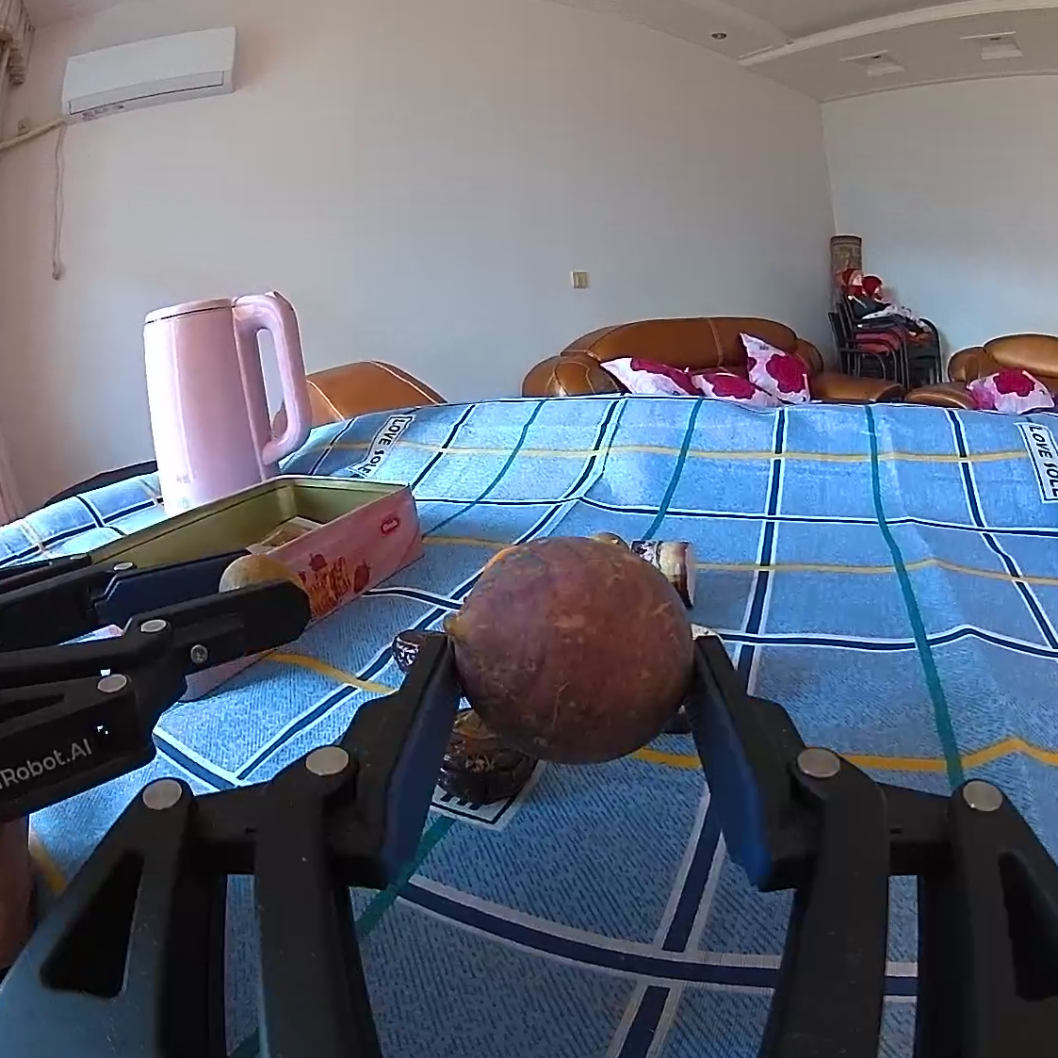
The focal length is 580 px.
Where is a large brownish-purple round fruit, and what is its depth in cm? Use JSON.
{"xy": [573, 649], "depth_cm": 9.6}
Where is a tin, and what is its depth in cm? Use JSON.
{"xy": [317, 539], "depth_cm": 29.5}
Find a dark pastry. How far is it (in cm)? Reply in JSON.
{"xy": [481, 760], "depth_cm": 16.2}
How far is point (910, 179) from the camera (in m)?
3.274
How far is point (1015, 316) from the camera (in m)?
2.903
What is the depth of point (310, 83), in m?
1.901
